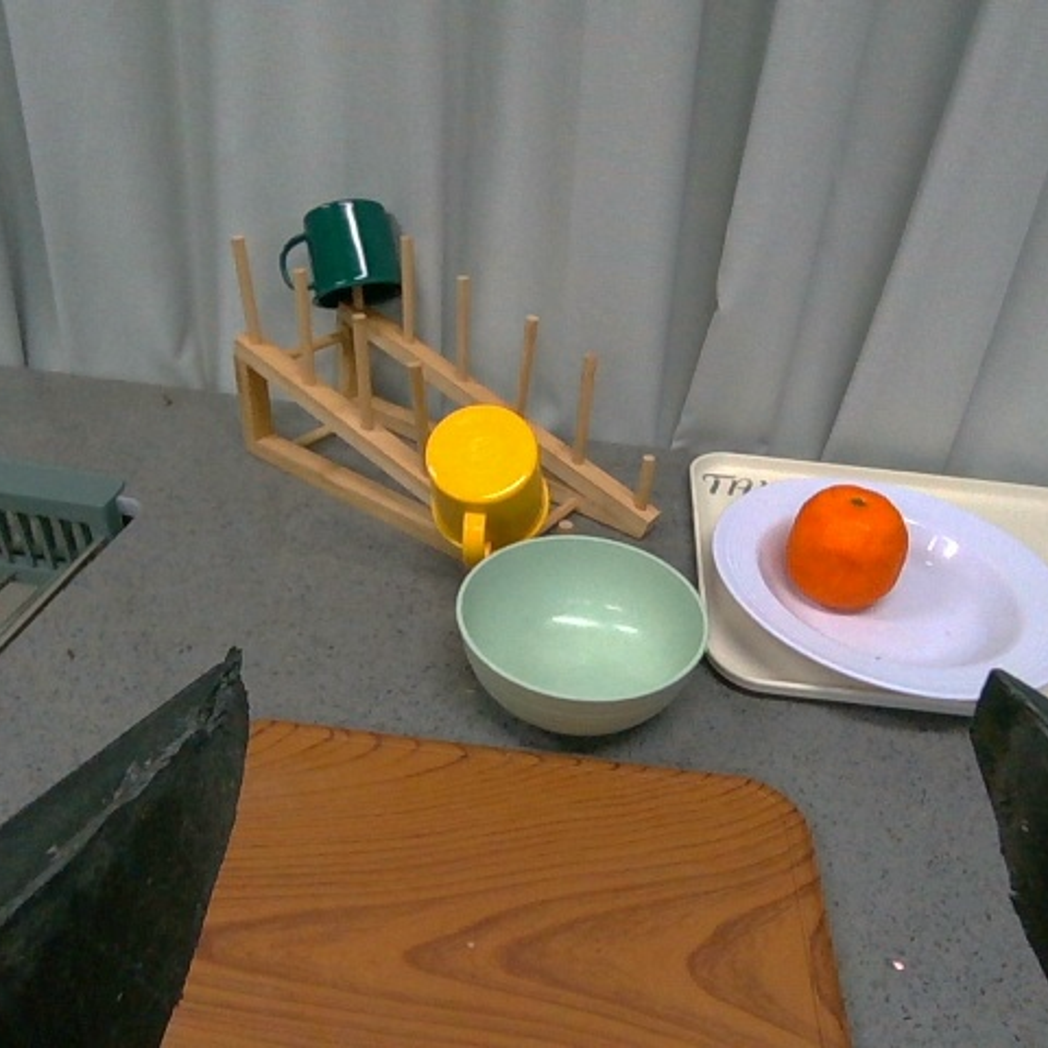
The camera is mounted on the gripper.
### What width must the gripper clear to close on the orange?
roughly 7.1 cm

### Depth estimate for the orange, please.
Estimated at 53.4 cm.

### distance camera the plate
Somewhere near 58.7 cm.

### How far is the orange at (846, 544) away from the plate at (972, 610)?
Around 12.7 cm.

